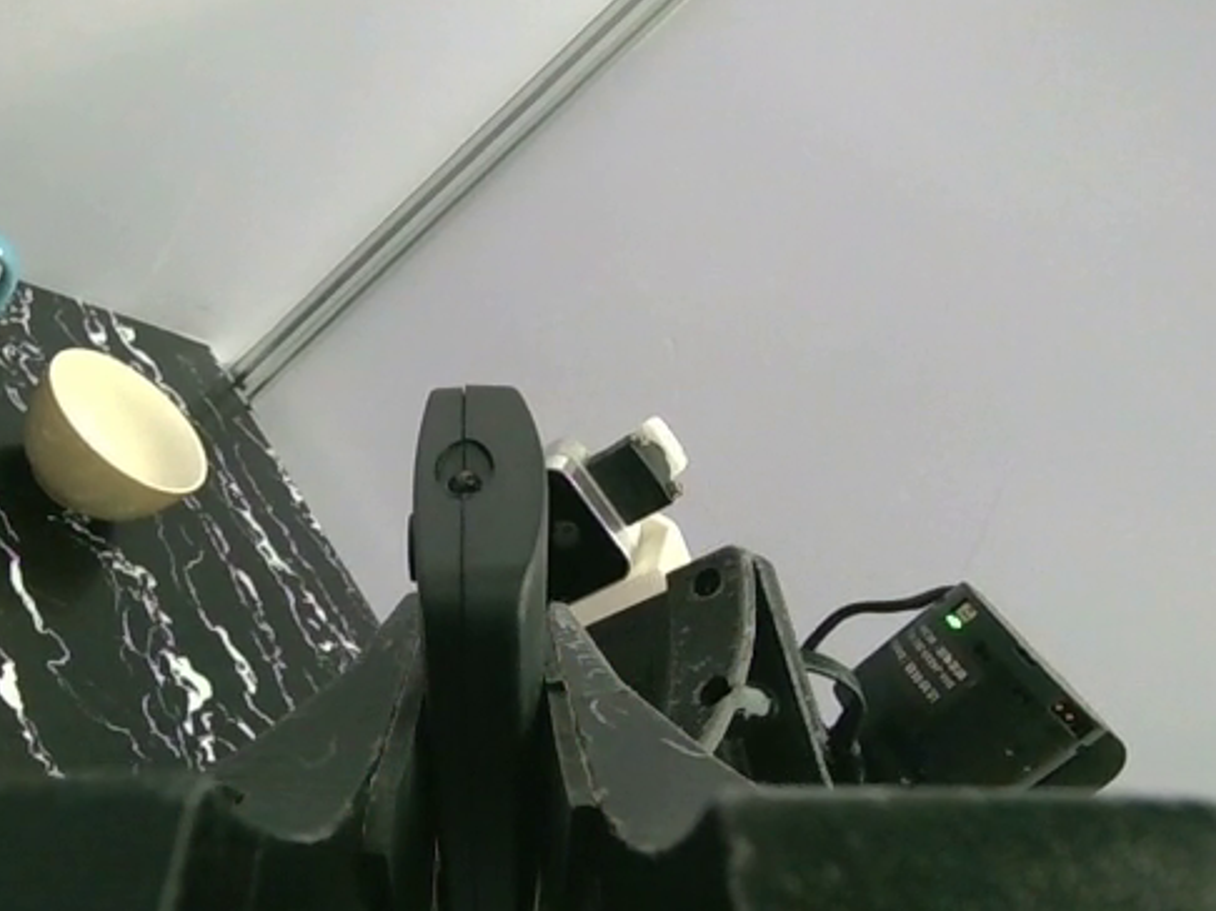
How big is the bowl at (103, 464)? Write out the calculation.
Real size ≈ 9.9 cm
Edges: (42, 380), (166, 504)
Size in the image = √((166 - 42)² + (504 - 380)²) = 175 px
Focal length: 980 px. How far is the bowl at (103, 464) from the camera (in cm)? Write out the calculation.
Depth = focal length · real size / size in the image = 980 · 9.9 / 175 = 55.4 cm
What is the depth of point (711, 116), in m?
0.837
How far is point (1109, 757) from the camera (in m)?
0.281
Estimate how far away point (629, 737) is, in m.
0.095
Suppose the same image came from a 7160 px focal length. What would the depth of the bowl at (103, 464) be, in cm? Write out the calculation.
Depth = focal length · real size / size in the image = 7160 · 9.9 / 175 = 405.1 cm
